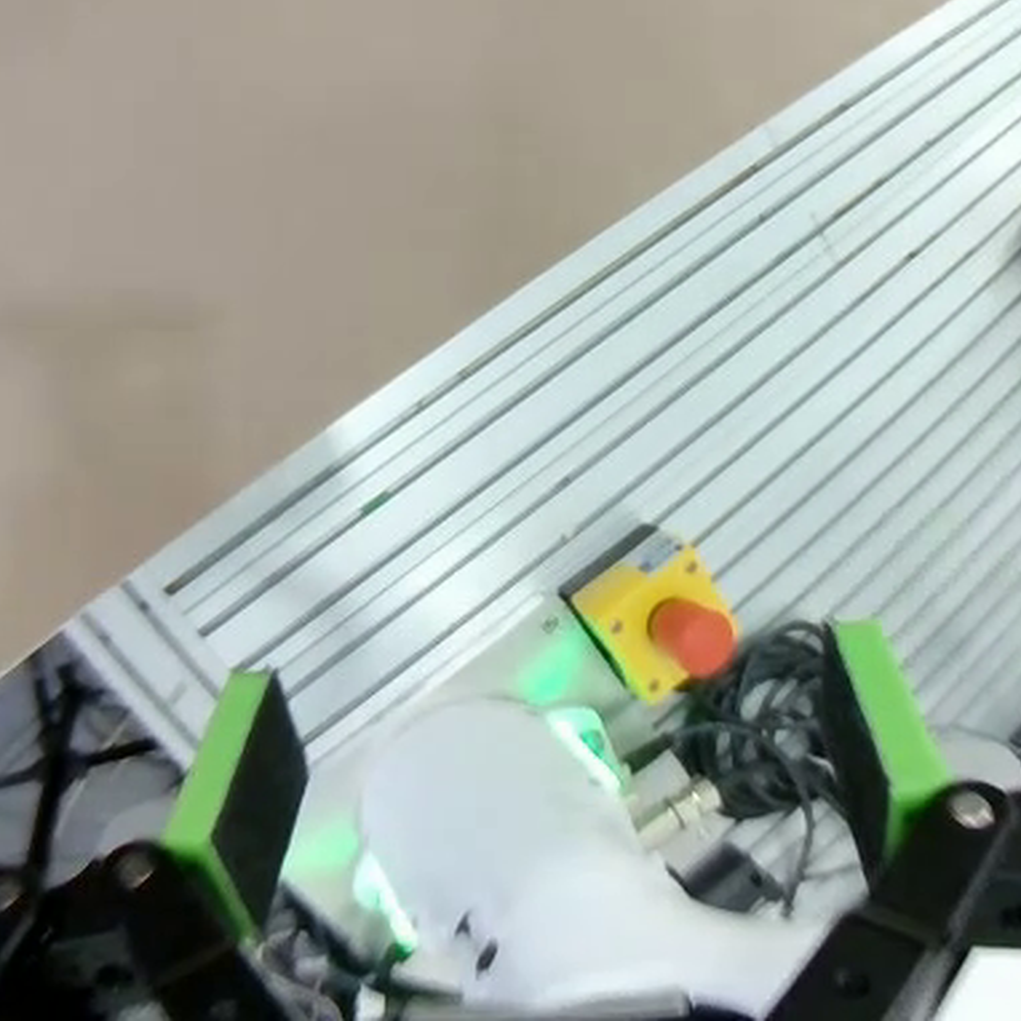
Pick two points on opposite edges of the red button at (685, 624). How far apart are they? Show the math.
Real span ≈ 5.2 cm
Endpoints: (660, 602), (728, 663)
Apparent span = √((728 - 660)² + (663 - 602)²) = 91 px
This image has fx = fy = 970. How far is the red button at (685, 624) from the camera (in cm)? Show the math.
Depth = focal length · real span / apparent span = 970 · 5.2 / 91 = 55.4 cm
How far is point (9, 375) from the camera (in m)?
0.338
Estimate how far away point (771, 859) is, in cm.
66.8
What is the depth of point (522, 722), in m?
0.547
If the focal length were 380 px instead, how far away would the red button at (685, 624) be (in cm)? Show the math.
Depth = focal length · real span / apparent span = 380 · 5.2 / 91 = 21.7 cm
